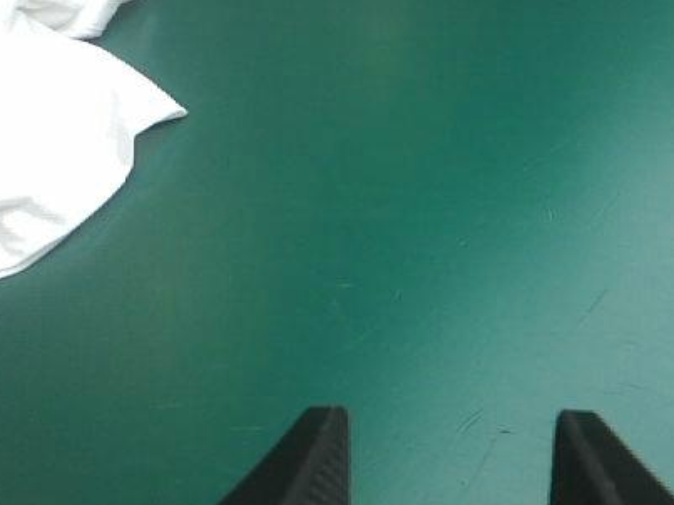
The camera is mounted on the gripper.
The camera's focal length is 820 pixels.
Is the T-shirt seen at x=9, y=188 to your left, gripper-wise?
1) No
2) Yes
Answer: 2)
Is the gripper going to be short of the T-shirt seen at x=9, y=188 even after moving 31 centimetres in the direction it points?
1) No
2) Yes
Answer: 1)
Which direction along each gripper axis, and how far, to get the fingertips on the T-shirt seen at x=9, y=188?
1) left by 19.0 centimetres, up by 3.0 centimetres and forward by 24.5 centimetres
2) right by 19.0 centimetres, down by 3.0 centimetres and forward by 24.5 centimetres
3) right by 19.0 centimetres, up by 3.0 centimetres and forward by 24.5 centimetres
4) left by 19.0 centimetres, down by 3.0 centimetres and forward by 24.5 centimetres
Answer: 4)
